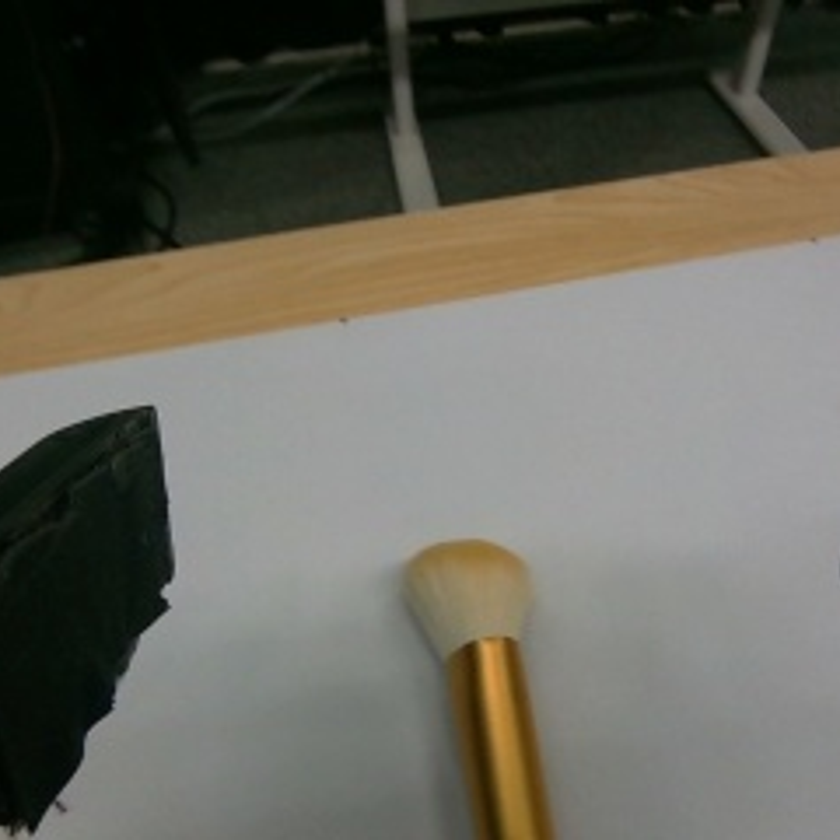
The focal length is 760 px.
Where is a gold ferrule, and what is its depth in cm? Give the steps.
Location: (484, 670)
Opposite edges: (459, 748), (532, 736)
Size in the image = √((532 - 459)² + (748 - 736)²) = 74 px
Real size ≈ 1.7 cm
Depth = focal length · real size / size in the image = 760 · 1.7 / 74 = 17.5 cm
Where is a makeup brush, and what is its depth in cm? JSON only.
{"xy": [467, 575], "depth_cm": 19.3}
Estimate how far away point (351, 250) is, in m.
0.367
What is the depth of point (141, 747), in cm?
19.2
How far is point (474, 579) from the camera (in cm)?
19.2
